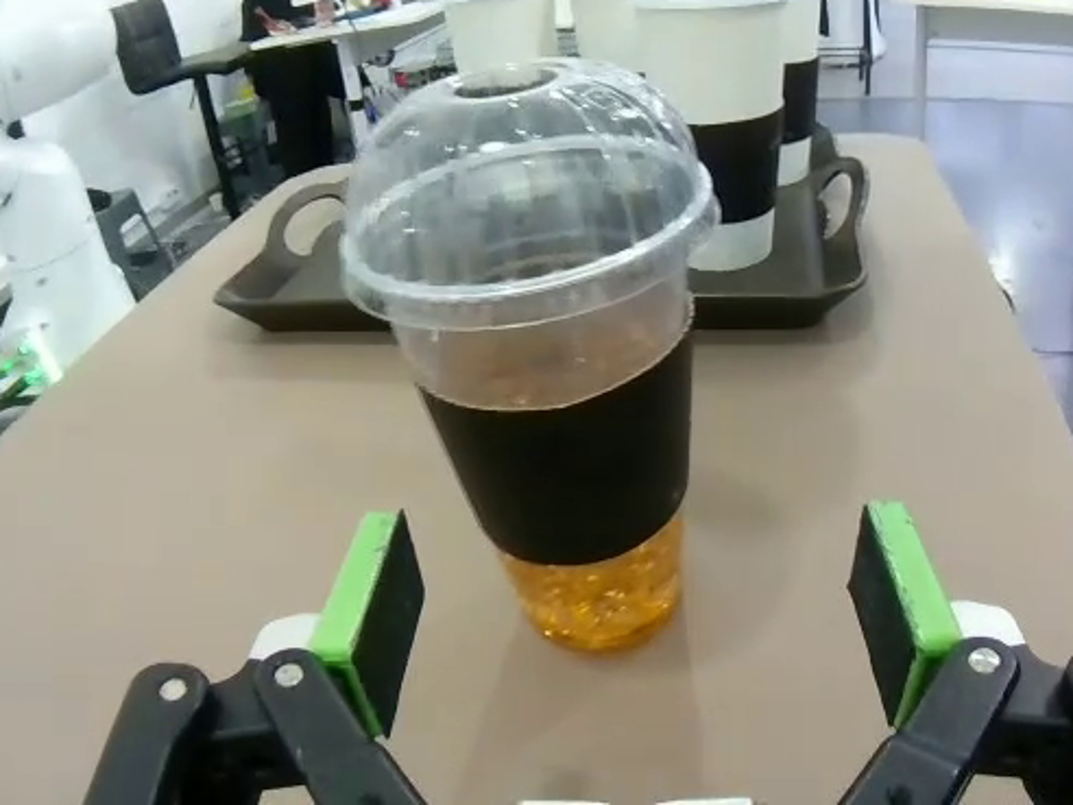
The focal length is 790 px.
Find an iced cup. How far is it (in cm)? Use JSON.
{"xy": [531, 206], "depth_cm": 16.2}
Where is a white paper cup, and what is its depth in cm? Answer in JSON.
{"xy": [712, 20], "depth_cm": 37.1}
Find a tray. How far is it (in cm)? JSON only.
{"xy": [288, 304], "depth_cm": 42.5}
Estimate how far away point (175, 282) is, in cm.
54.2
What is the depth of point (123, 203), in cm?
239.1
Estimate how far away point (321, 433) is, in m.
0.36
